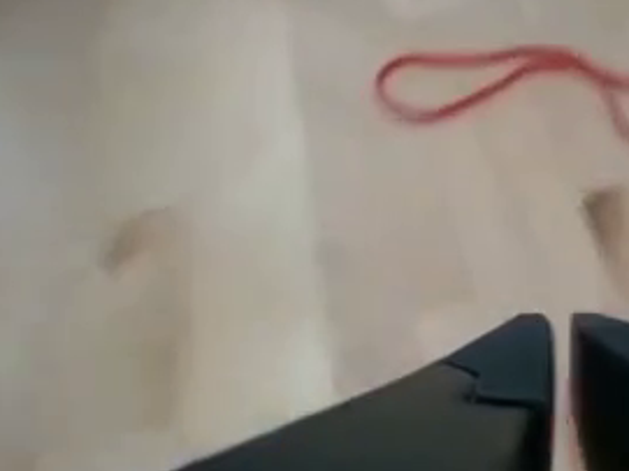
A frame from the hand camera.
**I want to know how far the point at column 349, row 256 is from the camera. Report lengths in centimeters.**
26.3

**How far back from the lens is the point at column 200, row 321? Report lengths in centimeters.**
26.4

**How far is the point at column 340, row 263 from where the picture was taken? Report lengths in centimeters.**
26.2

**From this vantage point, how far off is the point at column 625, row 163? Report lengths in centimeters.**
25.3

